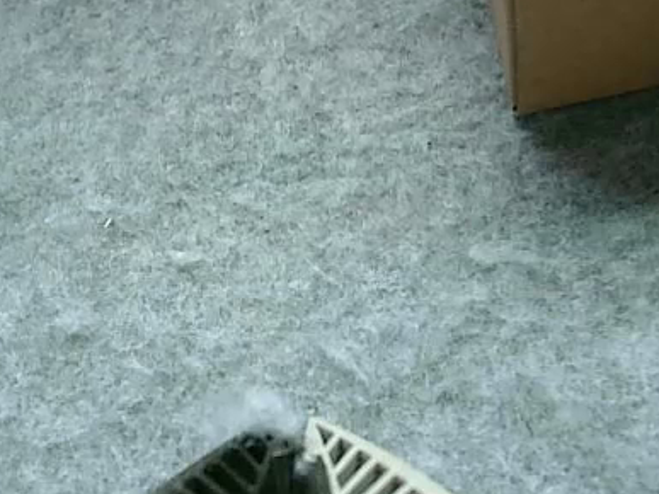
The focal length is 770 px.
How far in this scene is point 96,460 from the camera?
0.175 m

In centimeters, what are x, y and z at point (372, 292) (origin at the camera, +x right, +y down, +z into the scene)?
(1.0, 1.0, 17.4)

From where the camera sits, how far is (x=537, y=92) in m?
0.174

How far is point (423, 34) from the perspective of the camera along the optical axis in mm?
202

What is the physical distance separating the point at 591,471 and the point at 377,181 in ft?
0.268

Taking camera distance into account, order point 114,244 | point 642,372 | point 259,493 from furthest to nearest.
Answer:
point 114,244, point 642,372, point 259,493

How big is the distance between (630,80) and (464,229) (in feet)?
0.159

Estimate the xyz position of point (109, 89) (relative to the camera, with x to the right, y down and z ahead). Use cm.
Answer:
(-6.2, -4.4, 22.2)

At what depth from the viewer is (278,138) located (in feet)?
0.655

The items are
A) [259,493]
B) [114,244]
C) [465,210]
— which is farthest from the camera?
[114,244]

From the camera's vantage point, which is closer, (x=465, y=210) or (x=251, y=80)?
(x=465, y=210)

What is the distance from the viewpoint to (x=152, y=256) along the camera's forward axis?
19.4 centimetres

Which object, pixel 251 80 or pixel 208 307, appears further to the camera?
pixel 251 80

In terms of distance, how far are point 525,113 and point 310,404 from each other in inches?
3.31

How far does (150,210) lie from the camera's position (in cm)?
20.1

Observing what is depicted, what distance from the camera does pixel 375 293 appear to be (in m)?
0.174

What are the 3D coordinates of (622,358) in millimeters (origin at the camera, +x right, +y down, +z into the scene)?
(59, 23, 154)

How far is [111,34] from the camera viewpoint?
0.759ft

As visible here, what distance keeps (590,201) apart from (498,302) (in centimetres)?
3.0

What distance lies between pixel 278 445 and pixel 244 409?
5.2 cm

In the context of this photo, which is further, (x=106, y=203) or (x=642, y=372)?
(x=106, y=203)

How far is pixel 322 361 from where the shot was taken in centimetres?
17.0
